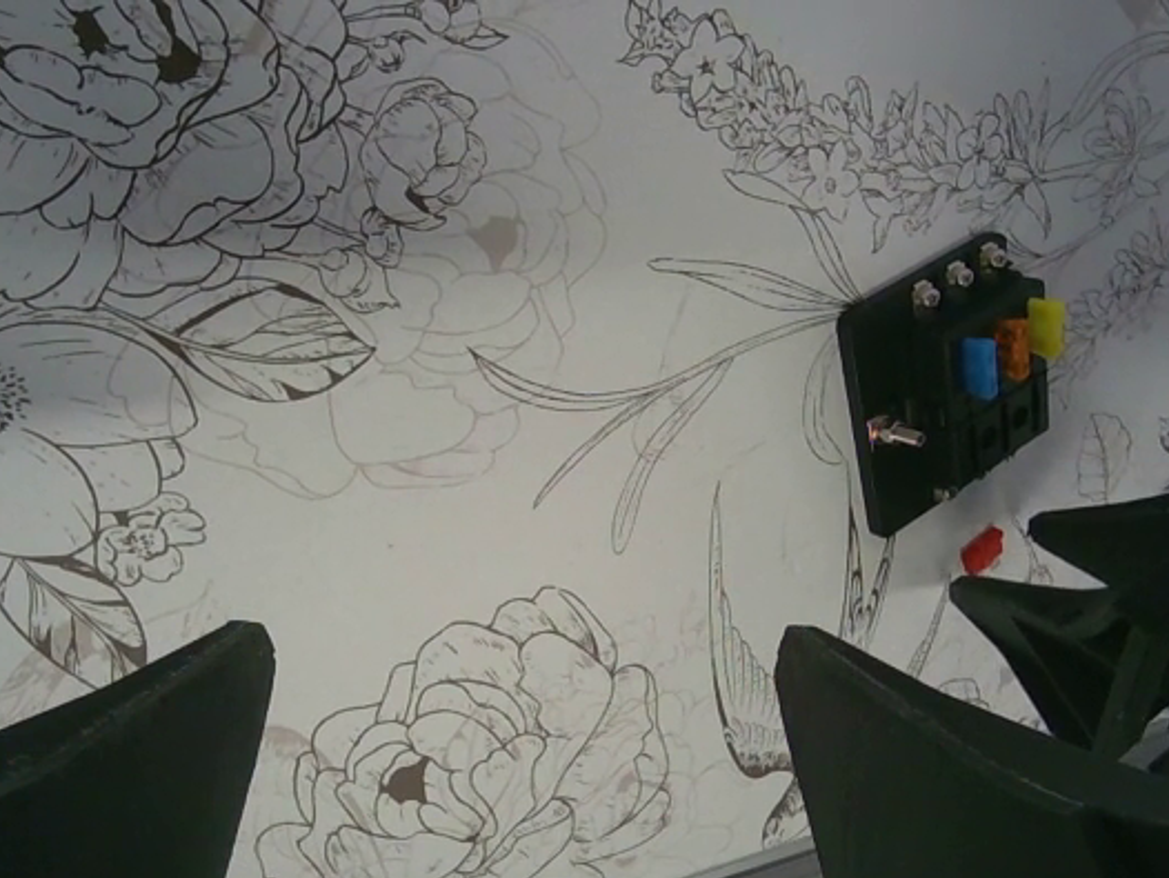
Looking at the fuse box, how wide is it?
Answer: I'd say 7.3 cm.
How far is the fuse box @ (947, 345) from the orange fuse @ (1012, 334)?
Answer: It's about 2.1 cm.
